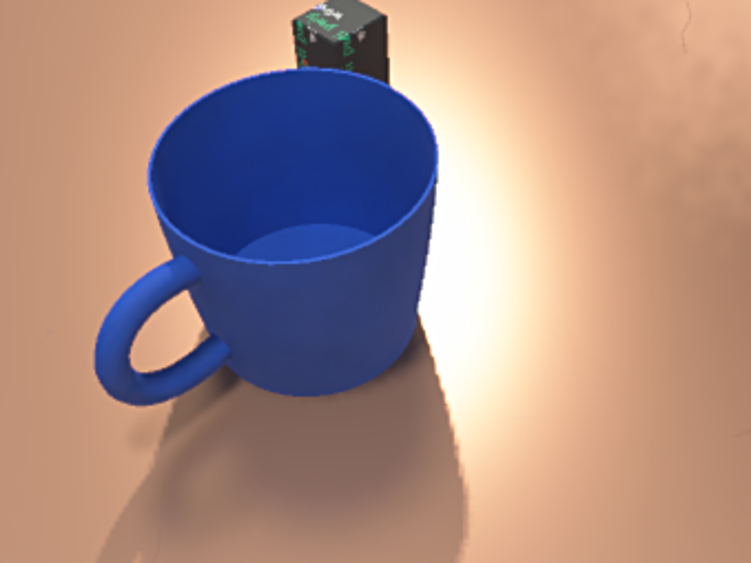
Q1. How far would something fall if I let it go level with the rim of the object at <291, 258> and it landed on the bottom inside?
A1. 65 mm

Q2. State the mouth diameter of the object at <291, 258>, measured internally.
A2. 84 mm

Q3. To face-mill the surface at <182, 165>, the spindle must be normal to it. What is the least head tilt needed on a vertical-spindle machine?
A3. 86°

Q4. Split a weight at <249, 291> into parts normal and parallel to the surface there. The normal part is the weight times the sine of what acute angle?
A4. 4°

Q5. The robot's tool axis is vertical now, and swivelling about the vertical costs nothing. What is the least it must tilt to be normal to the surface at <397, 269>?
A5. 85°

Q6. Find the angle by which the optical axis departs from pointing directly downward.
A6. 41°

